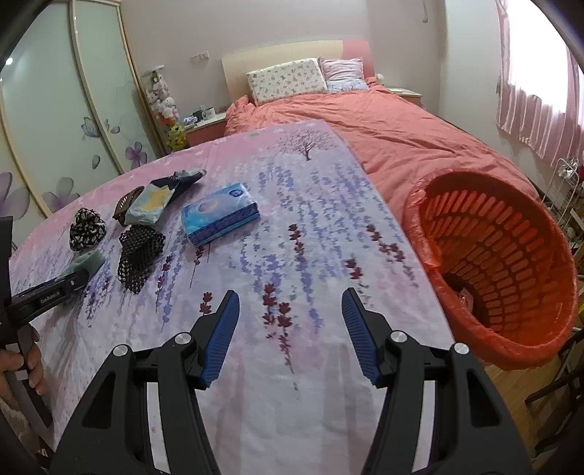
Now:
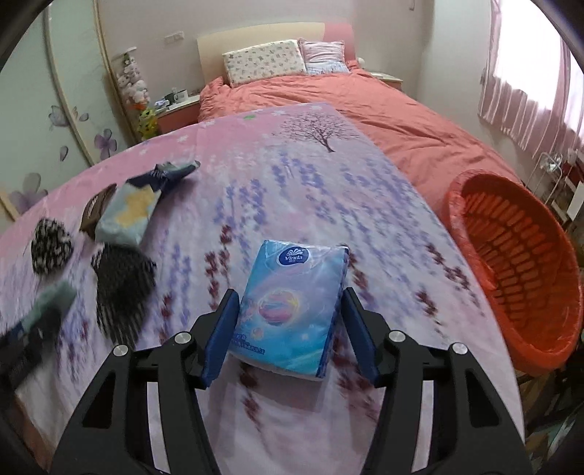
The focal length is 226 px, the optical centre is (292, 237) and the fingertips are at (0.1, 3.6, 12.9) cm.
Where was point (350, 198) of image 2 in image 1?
[310, 193]
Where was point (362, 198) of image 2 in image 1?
[321, 193]
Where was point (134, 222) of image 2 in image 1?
[153, 209]
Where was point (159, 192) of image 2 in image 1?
[173, 190]
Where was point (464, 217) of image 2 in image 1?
[420, 206]
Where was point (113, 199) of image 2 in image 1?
[140, 194]
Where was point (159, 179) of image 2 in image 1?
[174, 181]
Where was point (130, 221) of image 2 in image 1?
[151, 209]
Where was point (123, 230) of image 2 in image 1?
[145, 214]
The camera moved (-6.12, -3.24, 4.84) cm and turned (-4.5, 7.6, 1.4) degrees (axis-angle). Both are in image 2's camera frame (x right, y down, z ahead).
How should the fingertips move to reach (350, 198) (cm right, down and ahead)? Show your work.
Match in image 1: (310, 193)
Lens distortion: small
With the camera's turn undone = (310, 193) rotated by (4.5, -7.6, -1.4) degrees = (279, 174)
Parallax in x = 279 - 350 = -71 px
Pixels from centre = 279 - 292 = -13 px
Depth = (focal length · move right - pixels from centre · move ahead) / parallax = (226 · (-6.12) - (-13) · 4.84) / (-71) = (-1383.12 - (-62.92)) / (-71) = -1320.2 / (-71) = 18.6 cm
Right of the camera ≈ 5.0 cm
Down from the camera ≈ -3.3 cm
Offset = (right, down, depth) - fingertips = (5.0, -3.3, 18.6) - (0.1, 3.6, 12.9) = (4.9, -6.9, 5.7) cm
Between the fingers? no
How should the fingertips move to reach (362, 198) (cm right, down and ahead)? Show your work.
Match in image 1: (321, 193)
Lens distortion: small
With the camera's turn undone = (321, 193) rotated by (4.5, -7.6, -1.4) degrees = (290, 174)
Parallax in x = 290 - 362 = -72 px
Pixels from centre = 290 - 292 = -2 px
Depth = (focal length · move right - pixels from centre · move ahead) / parallax = (226 · (-6.12) - (-2) · 4.84) / (-72) = (-1383.12 - (-9.68)) / (-72) = -1373.44 / (-72) = 19.1 cm
Right of the camera ≈ 6.2 cm
Down from the camera ≈ -3.4 cm
Offset = (right, down, depth) - fingertips = (6.2, -3.4, 19.1) - (0.1, 3.6, 12.9) = (6.1, -7.0, 6.2) cm
Between the fingers? no
